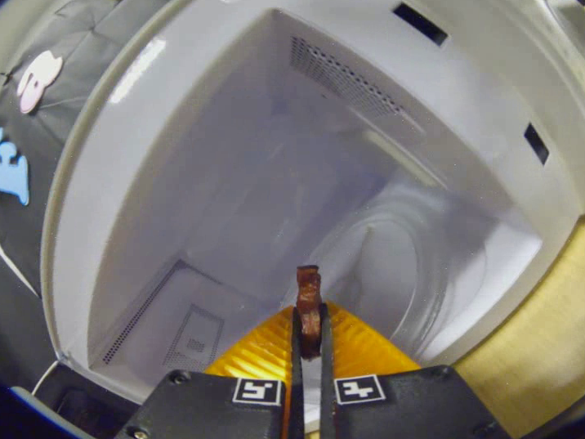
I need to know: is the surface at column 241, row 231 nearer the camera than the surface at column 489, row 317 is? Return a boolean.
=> False
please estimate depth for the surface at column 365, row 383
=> Approximately 0.07 m
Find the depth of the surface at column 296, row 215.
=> Approximately 0.38 m
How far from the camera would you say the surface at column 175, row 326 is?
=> Approximately 0.28 m
